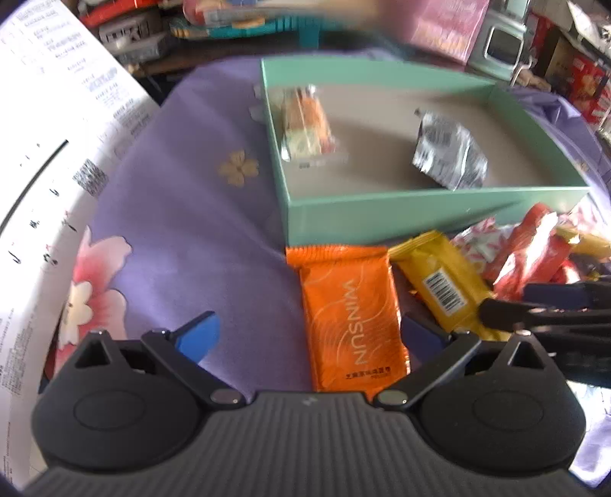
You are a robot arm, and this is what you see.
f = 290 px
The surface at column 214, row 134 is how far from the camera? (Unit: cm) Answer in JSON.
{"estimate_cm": 28.3}

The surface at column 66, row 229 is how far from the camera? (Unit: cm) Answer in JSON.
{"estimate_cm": 25.0}

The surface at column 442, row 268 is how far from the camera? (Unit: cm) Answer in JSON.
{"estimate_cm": 17.6}

